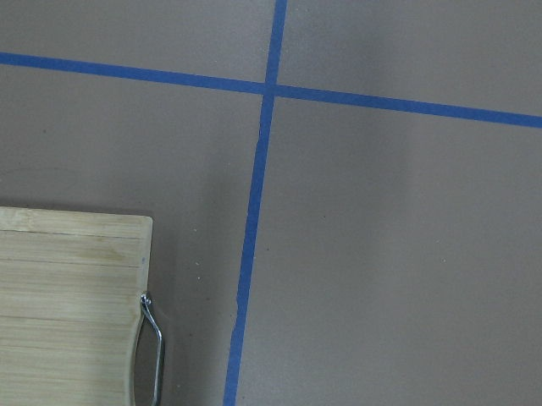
the metal handle located at (159, 359) → the point at (63, 84) length: 9.9 in.
the metal handle located at (159, 359) depth (from camera): 12.7 in.
the point at (226, 234) distance to camera: 13.3 in.
spatial distance the point at (226, 234) to the point at (113, 289): 4.0 in.
